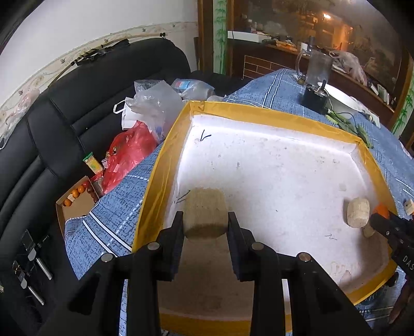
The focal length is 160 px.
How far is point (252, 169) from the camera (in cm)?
17.8
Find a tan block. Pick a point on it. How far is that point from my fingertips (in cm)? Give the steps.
Where the fingertips would meet: pixel (205, 216), depth ≈ 13.1 cm
Tan block: pixel (205, 212), depth ≈ 10.4 cm
Ahead = object depth − fingertip depth = 10.4 − 13.1 = -2.7 cm
Right of the fingertips ≈ 0.0 cm
Down from the fingertips ≈ -1.0 cm
Total distance = √(ahead² + right² + down²) = √((-2.7)² + 0.0² + (-1.0)²) = 2.9 cm
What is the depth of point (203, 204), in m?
0.107
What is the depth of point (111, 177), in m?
0.425
